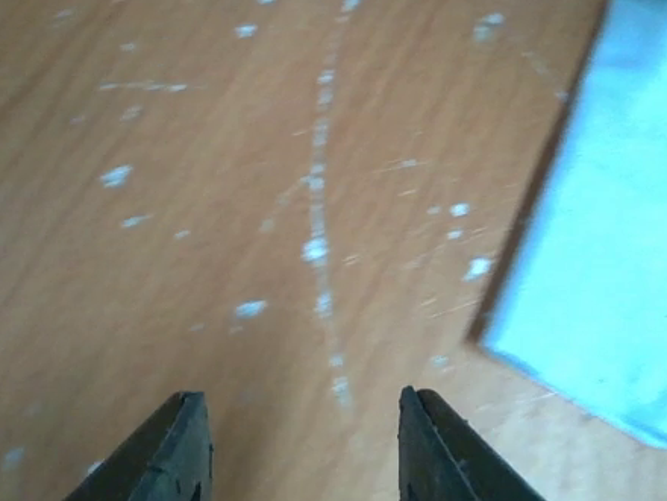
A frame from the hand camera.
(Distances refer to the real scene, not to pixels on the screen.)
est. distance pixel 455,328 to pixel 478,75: 69 millimeters
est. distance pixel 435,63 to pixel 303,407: 96 millimeters
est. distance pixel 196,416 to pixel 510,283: 89 millimeters
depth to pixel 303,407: 137 millimeters
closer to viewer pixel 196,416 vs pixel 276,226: pixel 196,416
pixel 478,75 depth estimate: 161 millimeters
